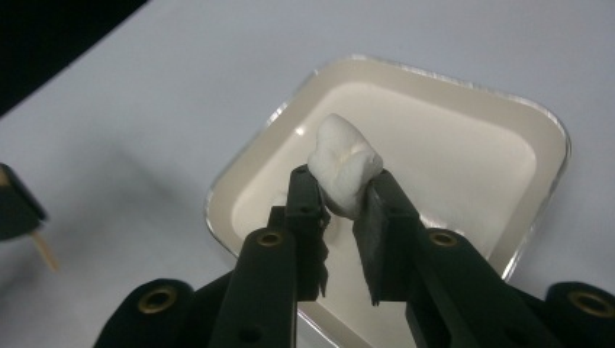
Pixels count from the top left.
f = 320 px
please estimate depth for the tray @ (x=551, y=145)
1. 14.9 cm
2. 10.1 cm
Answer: 1
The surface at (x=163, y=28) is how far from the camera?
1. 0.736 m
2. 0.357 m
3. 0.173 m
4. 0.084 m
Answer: 2
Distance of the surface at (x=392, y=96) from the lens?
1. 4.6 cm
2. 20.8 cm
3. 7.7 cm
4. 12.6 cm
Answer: 2
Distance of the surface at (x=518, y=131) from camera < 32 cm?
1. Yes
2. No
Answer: 1
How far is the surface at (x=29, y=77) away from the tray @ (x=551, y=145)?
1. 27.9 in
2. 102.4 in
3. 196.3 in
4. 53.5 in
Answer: 1
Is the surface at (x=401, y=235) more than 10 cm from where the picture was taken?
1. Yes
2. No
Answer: 2
